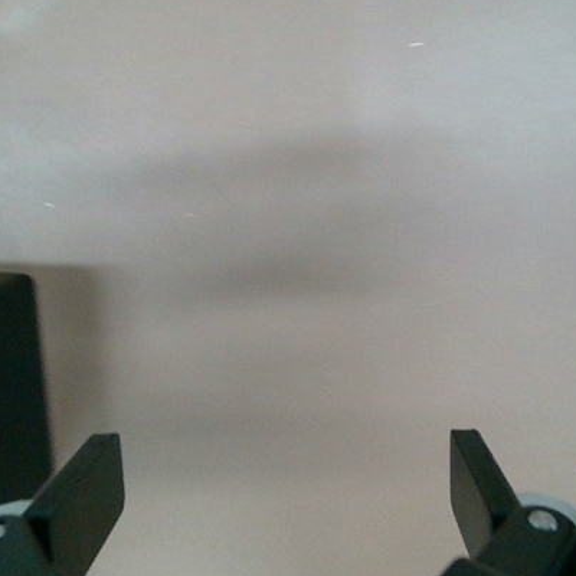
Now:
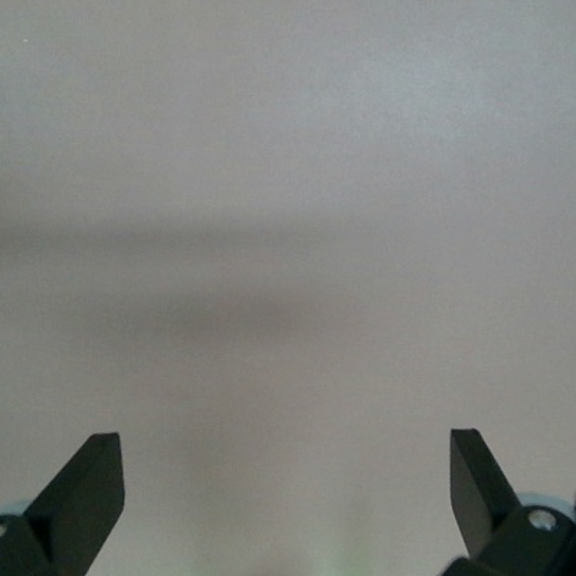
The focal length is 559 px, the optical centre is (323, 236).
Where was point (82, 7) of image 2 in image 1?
[250, 176]
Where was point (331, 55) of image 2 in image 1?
[569, 210]
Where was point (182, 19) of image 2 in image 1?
[371, 180]
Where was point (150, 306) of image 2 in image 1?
[349, 508]
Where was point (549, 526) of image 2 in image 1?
on the gripper
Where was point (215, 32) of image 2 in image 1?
[414, 193]
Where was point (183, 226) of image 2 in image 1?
[385, 421]
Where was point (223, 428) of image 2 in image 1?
out of view
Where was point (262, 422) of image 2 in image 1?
out of view
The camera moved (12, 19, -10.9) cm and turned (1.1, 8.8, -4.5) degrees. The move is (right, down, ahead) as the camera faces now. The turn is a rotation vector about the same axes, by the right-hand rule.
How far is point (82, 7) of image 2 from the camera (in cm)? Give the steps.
In image 1: (250, 176)
Lens distortion: small
Without the rotation = (250, 176) rotated by (-1.1, -8.8, 4.5) degrees = (165, 176)
Disparity in y = 176 - 7 = 169 px
Pixels from centre = 176 - 236 = -60 px
Depth = (focal length · move down - pixels from centre · move ahead) / disparity = (559 · 19 - (-60) · (-10.9)) / 169 = (10621 - 654) / 169 = 9967 / 169 = 59.0 cm
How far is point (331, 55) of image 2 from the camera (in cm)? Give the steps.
In image 1: (569, 210)
Lens distortion: small
Without the rotation = (569, 210) rotated by (-1.1, -8.8, 4.5) degrees = (473, 237)
Disparity in y = 237 - 55 = 182 px
Pixels from centre = 237 - 236 = 1 px
Depth = (focal length · move down - pixels from centre · move ahead) / disparity = (559 · 19 - 1 · (-10.9)) / 182 = (10621 - (-10.9)) / 182 = 10631.9 / 182 = 58.4 cm
